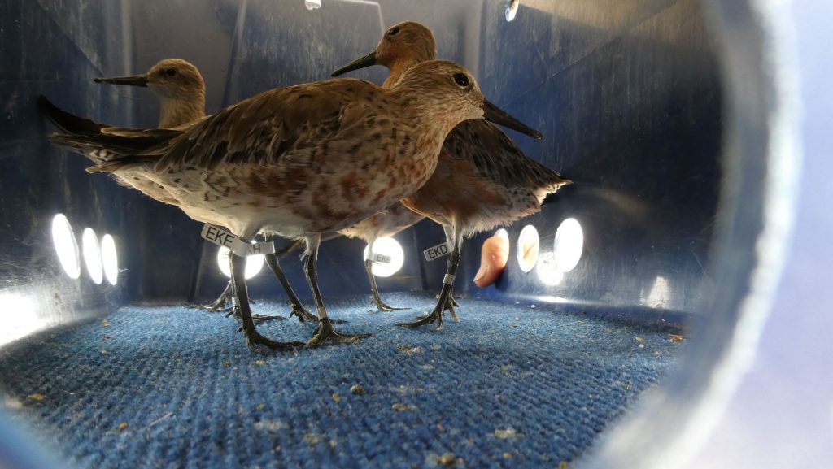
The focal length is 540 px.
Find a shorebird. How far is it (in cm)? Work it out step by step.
Location: (302, 160)
Edge pixels: (89, 170), (538, 133)
Apparent size = √((538 - 89)² + (170 - 133)²) = 451 px
True size ≈ 22.0 cm
Depth = focal length × true size / apparent size = 540 × 22.0 / 451 = 26.3 cm
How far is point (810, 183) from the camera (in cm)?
13.1
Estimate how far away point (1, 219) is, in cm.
22.1
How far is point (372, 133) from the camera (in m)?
0.25
